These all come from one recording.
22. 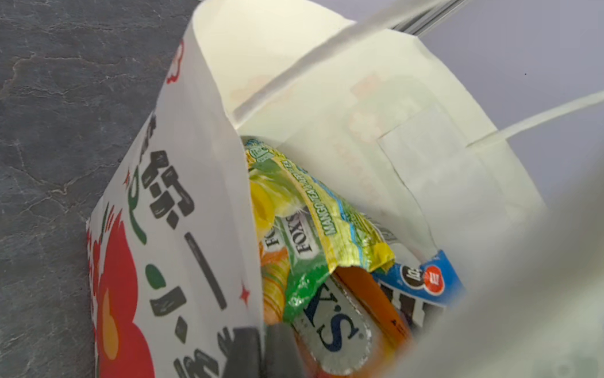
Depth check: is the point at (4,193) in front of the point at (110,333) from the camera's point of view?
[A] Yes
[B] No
B
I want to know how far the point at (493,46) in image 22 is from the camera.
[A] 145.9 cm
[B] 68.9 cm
B
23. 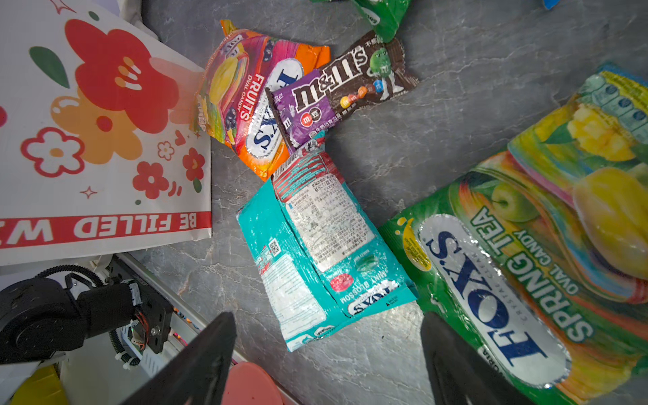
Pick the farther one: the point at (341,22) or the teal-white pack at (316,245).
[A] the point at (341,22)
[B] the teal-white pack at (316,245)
A
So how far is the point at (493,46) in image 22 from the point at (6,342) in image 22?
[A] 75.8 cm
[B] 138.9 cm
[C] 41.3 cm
A
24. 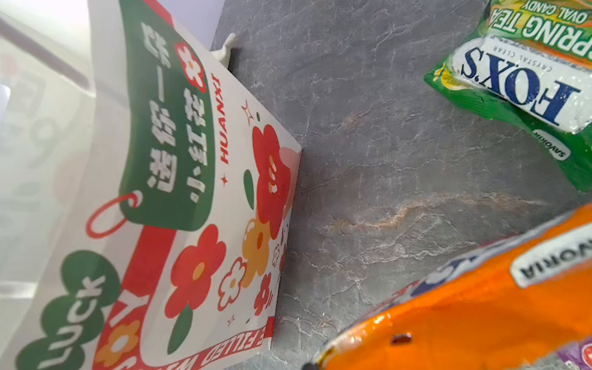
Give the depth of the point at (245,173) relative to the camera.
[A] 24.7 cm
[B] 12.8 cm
A
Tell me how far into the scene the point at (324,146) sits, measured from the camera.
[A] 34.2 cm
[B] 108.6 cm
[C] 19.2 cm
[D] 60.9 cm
A
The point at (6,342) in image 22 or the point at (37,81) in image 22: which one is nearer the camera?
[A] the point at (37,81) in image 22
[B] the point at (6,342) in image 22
B
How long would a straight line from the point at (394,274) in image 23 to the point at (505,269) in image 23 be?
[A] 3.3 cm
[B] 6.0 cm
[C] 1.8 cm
B
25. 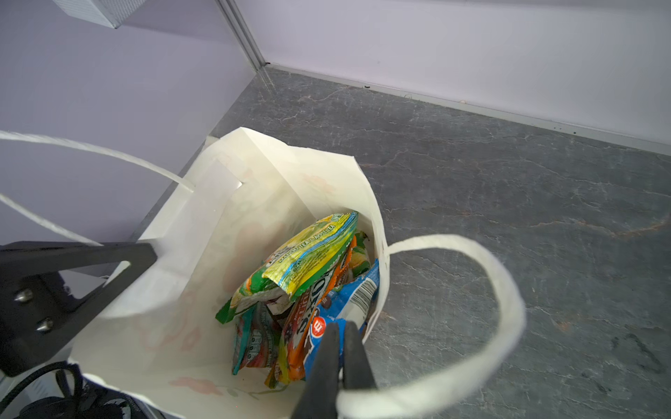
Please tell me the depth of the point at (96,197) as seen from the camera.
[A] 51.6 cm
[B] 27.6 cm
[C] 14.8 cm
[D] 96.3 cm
A
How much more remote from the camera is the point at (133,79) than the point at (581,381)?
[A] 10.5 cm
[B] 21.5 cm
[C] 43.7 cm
B
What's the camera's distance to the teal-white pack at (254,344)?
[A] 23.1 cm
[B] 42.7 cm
A
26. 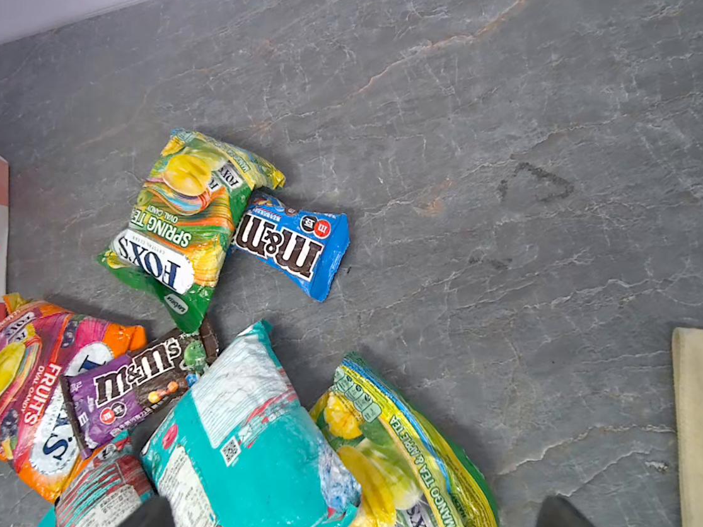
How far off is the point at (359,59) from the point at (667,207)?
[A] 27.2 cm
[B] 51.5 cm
A
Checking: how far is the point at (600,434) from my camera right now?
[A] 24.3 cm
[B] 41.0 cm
A
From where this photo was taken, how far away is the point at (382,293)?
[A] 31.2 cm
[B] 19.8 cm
A
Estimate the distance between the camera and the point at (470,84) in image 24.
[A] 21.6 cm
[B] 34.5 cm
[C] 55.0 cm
A
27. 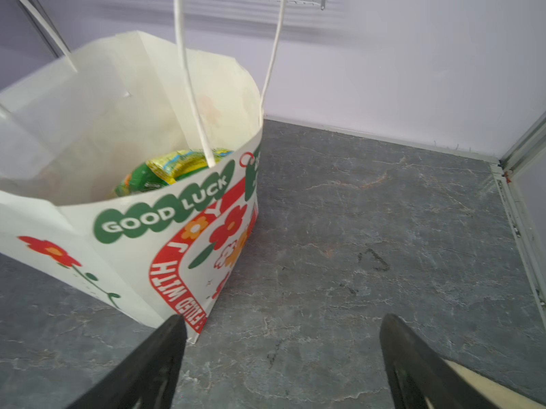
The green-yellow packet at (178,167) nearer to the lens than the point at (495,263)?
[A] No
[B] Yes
B
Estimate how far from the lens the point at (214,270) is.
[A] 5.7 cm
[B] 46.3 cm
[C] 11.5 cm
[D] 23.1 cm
D
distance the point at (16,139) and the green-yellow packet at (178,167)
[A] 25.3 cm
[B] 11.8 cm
B
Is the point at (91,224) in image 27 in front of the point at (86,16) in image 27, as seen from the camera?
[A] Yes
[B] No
A
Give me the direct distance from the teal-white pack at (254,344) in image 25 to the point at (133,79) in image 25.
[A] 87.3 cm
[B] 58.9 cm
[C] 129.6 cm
B
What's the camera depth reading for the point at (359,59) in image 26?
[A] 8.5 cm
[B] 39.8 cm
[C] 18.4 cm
B
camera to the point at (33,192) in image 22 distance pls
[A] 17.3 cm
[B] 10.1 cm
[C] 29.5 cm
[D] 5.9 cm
C
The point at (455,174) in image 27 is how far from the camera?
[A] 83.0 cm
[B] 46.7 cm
B
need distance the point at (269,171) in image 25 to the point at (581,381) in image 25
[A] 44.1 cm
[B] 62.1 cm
A
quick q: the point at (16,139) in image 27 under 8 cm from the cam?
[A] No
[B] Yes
A
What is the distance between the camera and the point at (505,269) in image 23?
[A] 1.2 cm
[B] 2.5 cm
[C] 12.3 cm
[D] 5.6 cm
C
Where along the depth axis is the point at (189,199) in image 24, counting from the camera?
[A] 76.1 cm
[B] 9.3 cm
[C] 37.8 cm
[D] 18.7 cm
D
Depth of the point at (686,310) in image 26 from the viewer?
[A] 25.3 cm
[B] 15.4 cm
A
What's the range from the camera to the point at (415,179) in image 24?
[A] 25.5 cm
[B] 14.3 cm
A
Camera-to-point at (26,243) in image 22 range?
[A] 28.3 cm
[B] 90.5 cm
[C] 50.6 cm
A
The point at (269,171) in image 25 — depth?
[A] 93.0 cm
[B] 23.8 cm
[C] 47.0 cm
B
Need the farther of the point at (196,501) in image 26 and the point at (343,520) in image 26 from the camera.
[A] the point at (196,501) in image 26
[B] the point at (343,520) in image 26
A
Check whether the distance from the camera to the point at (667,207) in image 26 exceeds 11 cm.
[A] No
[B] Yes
B
